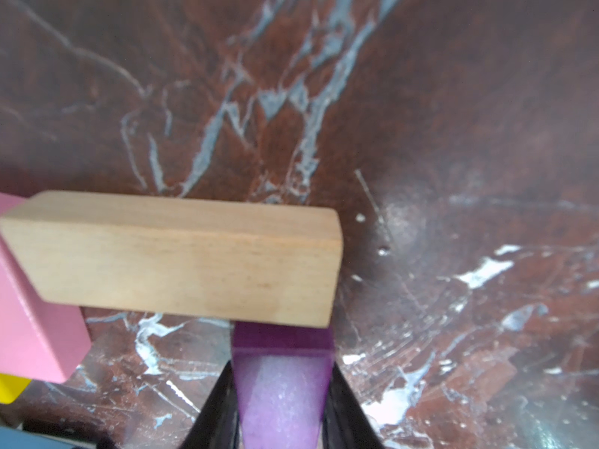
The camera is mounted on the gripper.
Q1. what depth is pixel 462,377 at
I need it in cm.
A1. Pixel 462,377 sits about 9.7 centimetres away.

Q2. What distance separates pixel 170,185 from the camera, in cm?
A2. Its depth is about 6.2 centimetres.

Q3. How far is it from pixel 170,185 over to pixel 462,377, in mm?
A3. Just about 116 millimetres.

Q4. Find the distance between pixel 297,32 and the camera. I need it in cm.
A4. Roughly 4.7 centimetres from the viewpoint.

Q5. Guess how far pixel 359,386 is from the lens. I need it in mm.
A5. Around 102 millimetres.

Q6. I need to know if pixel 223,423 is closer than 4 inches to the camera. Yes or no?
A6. Yes.

